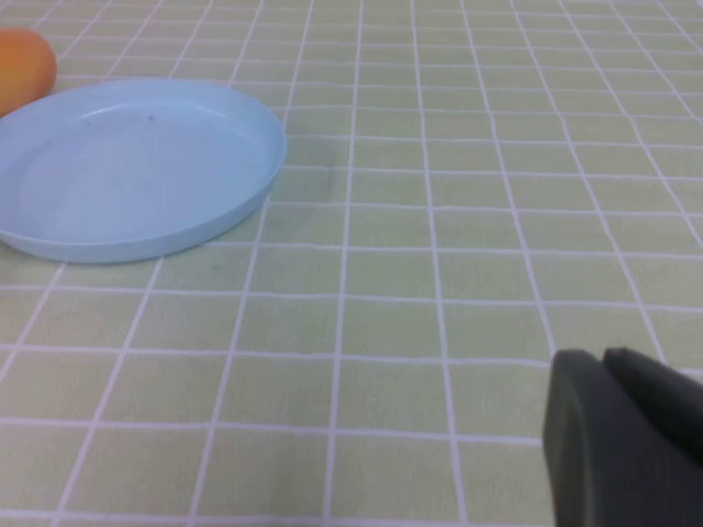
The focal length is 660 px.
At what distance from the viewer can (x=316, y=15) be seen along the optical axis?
0.651 metres

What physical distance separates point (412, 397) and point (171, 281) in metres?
0.144

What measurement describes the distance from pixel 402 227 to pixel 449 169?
0.074 m

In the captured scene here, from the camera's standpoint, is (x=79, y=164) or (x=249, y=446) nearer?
(x=249, y=446)

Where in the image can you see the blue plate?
(133, 165)

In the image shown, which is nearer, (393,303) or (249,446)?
(249,446)

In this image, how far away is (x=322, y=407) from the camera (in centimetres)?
29.0

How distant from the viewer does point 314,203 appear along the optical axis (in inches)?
16.06

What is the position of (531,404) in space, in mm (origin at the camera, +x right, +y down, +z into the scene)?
(79, 56, 293)

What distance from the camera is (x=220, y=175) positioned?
0.423 meters

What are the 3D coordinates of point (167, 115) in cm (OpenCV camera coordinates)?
(-13.0, -11.6, 47.7)

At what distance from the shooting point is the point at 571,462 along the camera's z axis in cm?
10.6

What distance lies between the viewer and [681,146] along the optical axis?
0.470 meters

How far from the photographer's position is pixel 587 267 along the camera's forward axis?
0.366m

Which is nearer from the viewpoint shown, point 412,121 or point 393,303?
point 393,303

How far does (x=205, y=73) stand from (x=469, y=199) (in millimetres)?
260

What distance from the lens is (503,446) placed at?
27.6 centimetres

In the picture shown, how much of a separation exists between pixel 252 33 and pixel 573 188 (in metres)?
0.341
